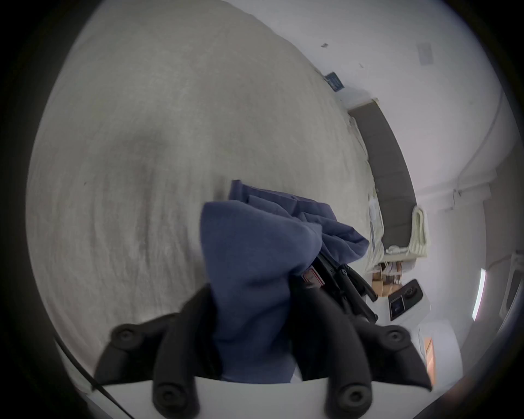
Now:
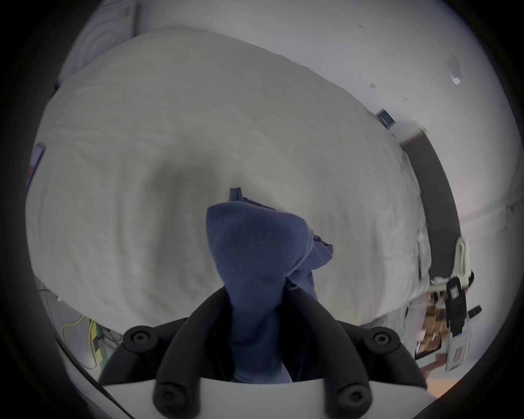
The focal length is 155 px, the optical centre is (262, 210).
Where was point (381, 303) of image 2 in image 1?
hidden
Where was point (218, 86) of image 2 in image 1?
out of view
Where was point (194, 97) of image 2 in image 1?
out of view
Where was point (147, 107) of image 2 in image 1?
out of view
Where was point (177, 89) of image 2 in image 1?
out of view
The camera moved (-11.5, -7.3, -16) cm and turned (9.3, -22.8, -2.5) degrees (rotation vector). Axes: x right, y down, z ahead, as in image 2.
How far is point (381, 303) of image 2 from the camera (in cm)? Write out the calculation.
Match in image 1: hidden, so can't triangulate
Depth: about 33.1 cm
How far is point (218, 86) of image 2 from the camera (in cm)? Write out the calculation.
Match in image 1: out of view, so can't triangulate
Depth: about 28.1 cm
